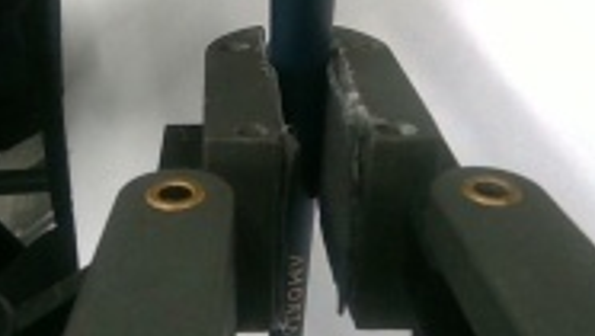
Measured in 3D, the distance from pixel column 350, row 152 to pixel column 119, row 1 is 0.286 meters.
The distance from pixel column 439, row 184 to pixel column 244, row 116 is 0.024 meters.
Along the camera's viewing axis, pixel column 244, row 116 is 0.083 meters out.
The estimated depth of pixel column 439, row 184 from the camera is 0.077 meters.
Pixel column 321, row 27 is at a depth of 0.097 meters.
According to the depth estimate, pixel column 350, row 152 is 0.084 meters from the camera.
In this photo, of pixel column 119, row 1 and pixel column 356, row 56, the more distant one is pixel column 119, row 1.
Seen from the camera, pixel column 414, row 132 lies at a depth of 0.080 meters.
